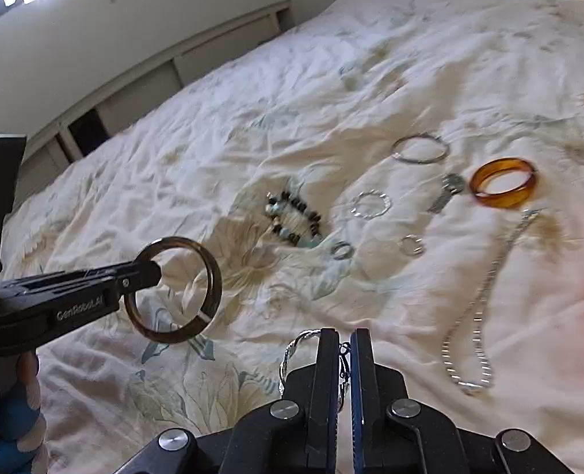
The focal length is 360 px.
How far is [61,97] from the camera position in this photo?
113.0 cm

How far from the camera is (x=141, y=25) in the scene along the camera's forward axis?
1.29 meters

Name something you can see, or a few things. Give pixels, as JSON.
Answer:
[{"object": "beaded bracelet", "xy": [294, 218]}]

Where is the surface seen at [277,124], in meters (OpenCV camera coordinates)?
(-0.026, -0.172, 0.527)

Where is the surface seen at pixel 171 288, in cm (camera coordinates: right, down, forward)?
(-11.4, 4.7, 31.8)

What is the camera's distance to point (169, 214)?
16.80 inches

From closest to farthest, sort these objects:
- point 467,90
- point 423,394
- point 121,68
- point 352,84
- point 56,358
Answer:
point 423,394 → point 56,358 → point 467,90 → point 352,84 → point 121,68

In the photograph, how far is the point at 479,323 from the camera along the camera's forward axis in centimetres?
22.8

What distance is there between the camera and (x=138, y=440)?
0.616 ft

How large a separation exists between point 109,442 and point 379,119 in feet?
1.48

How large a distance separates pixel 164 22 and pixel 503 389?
70.63 inches

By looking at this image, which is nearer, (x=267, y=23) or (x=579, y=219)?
(x=579, y=219)

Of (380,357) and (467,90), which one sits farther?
(467,90)

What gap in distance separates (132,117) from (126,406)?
1545mm

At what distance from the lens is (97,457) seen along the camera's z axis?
0.586 ft

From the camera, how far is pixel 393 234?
0.32 m

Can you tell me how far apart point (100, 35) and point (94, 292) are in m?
1.52

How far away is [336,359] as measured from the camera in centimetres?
10.5
